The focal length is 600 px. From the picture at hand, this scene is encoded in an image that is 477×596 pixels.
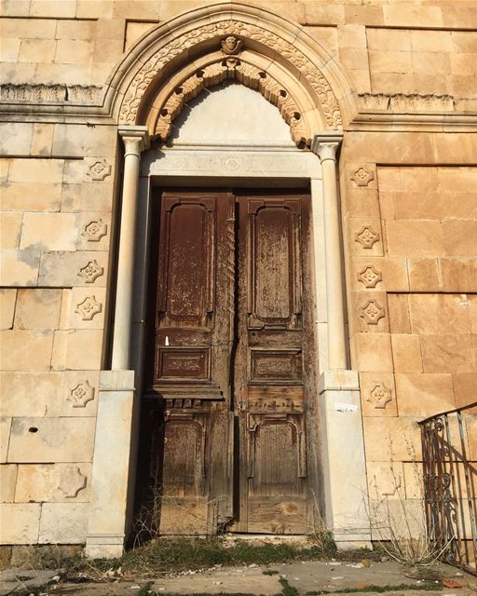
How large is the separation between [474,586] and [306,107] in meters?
5.56

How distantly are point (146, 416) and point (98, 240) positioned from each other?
2012 millimetres

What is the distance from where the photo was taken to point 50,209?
265 inches

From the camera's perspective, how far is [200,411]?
21.7 feet

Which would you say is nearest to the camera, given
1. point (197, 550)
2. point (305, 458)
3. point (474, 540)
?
point (474, 540)

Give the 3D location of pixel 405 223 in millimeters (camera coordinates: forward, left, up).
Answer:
(6852, -1914, 848)

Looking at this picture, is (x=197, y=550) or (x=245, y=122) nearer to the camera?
(x=197, y=550)

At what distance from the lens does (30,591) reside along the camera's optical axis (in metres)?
4.43

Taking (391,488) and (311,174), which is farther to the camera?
(311,174)

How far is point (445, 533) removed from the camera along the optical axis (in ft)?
17.1

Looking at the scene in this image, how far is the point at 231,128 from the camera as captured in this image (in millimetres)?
7574

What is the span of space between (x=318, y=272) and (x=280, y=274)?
1.53 ft

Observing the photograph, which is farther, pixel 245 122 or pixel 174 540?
pixel 245 122

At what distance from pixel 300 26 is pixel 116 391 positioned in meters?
5.04

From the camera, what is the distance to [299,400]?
669 cm

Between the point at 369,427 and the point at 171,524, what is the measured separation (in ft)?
7.46

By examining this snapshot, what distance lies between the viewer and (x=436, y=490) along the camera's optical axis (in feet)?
18.0

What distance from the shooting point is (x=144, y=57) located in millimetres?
7340

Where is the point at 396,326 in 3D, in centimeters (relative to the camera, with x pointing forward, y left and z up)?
(649, -171, -31)

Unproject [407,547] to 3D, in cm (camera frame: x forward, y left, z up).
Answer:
(531, -150, -221)

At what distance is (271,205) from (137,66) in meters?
2.35

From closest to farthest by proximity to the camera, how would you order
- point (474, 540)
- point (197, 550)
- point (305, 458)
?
point (474, 540)
point (197, 550)
point (305, 458)

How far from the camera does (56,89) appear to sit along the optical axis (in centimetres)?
709
